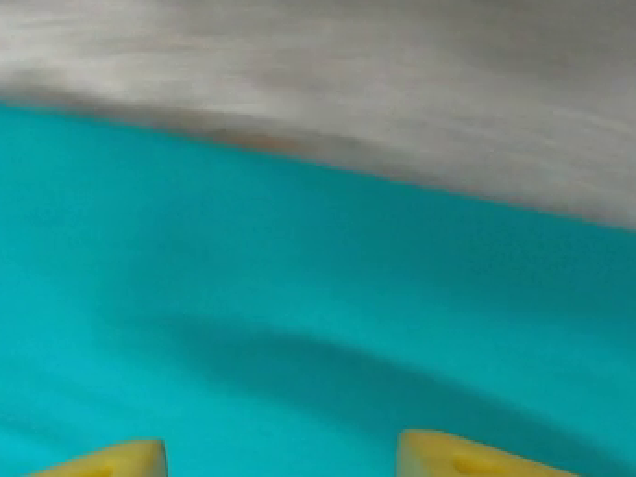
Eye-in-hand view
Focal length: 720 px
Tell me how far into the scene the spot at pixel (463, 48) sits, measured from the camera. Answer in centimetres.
15.6 centimetres.
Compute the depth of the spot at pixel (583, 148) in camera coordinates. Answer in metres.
0.153 metres.
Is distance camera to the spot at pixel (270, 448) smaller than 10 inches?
Yes.
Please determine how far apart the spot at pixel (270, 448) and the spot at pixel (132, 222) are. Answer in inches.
2.5 inches.
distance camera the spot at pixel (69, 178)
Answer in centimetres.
17.6 centimetres.
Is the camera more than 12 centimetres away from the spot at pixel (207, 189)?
Yes.
